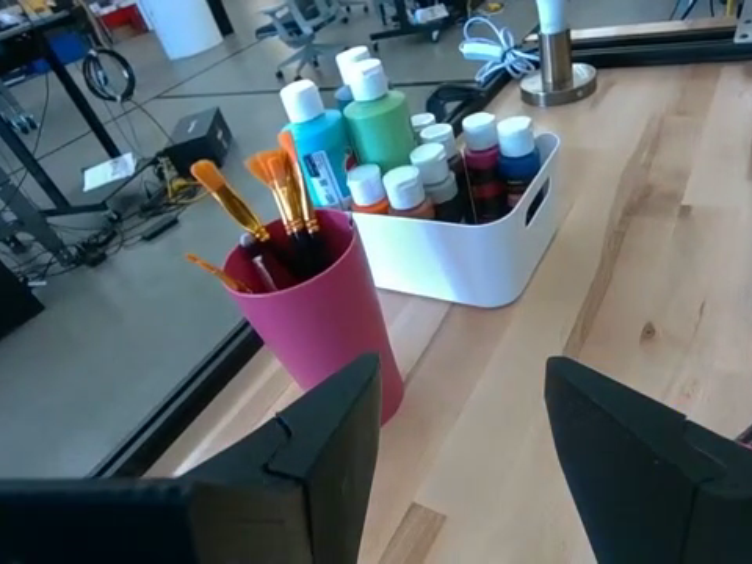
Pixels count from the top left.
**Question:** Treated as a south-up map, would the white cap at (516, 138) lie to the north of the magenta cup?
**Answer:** no

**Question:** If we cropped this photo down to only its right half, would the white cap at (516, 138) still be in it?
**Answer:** yes

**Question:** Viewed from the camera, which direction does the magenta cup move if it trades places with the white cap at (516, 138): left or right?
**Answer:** right

